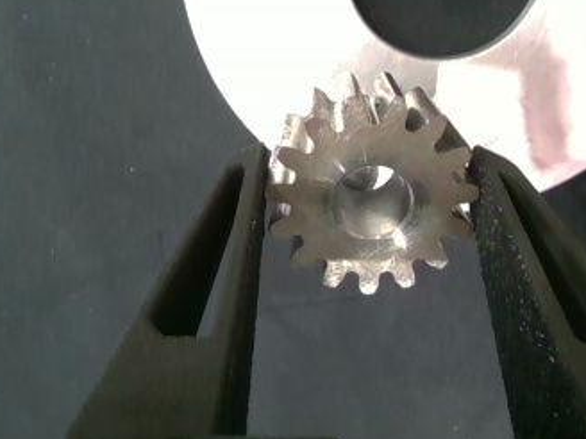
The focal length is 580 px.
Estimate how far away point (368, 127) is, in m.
0.110
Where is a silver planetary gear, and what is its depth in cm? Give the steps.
Location: (372, 191)
Edges: (294, 241), (450, 125)
Size in pixels = sqrt((450 - 294)^2 + (241 - 125)^2) = 194 px
Physical size ≈ 4.0 cm
Depth = focal length * physical size / size in pixels = 580 * 4.0 / 194 = 12.0 cm
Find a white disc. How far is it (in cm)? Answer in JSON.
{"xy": [551, 95], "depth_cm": 15.6}
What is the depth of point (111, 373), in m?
0.071
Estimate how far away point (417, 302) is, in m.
0.189
